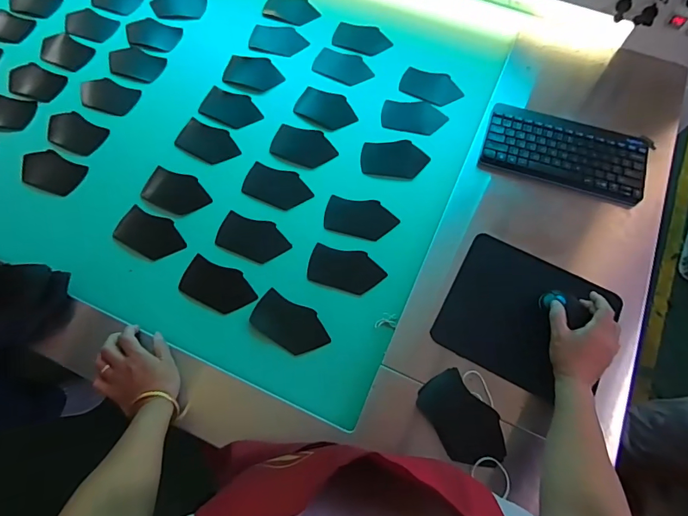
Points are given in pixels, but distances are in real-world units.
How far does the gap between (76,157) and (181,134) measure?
8.18 inches

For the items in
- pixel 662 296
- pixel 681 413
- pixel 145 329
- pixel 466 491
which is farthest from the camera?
pixel 662 296

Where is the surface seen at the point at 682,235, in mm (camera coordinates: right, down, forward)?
(1352, -90, 1657)

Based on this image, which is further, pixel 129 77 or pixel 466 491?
pixel 129 77

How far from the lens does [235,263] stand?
0.726 metres

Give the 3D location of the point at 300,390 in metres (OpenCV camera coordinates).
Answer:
(-0.065, 0.200, 0.627)

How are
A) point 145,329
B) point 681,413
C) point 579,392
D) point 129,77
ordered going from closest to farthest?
point 579,392, point 145,329, point 129,77, point 681,413

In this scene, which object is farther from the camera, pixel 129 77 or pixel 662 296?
pixel 662 296

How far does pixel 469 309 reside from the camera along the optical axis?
2.196 feet

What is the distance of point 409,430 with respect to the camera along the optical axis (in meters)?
0.600

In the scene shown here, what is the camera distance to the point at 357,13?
3.145ft

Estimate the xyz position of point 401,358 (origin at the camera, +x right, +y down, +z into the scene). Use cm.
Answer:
(8.9, 15.5, 63.5)

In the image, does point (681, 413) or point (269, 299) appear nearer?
point (269, 299)

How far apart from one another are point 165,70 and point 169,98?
0.087 metres

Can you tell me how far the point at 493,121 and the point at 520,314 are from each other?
37.2cm

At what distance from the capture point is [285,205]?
77.2 cm

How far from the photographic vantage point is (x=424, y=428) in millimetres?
599

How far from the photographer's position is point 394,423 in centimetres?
60.3

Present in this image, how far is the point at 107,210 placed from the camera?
76.0 centimetres

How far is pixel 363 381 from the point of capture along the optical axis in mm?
632

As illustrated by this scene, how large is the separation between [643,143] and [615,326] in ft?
1.210

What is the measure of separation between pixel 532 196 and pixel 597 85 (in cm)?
40.0

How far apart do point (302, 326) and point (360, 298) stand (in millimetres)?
109
